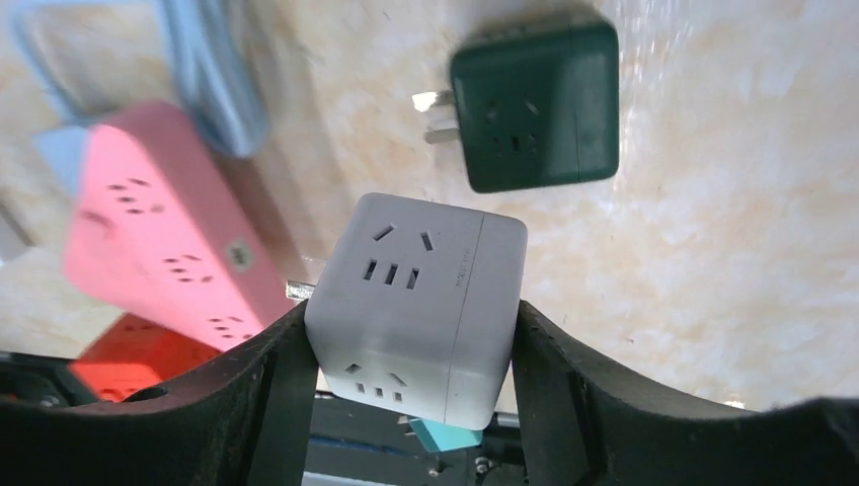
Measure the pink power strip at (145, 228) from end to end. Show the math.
True span ≈ 12.9 cm
Endpoints: (90, 133), (215, 348)
Span in the image = sqrt((215 - 90)^2 + (348 - 133)^2) = 249 px
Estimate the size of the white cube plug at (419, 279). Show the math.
True span ≈ 6.5 cm
Endpoints: (391, 409), (436, 204)
Span in the image = sqrt((436 - 391)^2 + (409 - 204)^2) = 210 px
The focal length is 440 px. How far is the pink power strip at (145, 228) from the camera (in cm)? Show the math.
Distance = focal length * true span / span in the image = 440 * 12.9 / 249 = 22.8 cm
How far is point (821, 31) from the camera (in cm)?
17.3
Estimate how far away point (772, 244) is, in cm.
22.4
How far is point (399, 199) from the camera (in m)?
0.141
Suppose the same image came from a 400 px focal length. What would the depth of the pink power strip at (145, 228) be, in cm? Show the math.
Distance = focal length * true span / span in the image = 400 * 12.9 / 249 = 20.7 cm
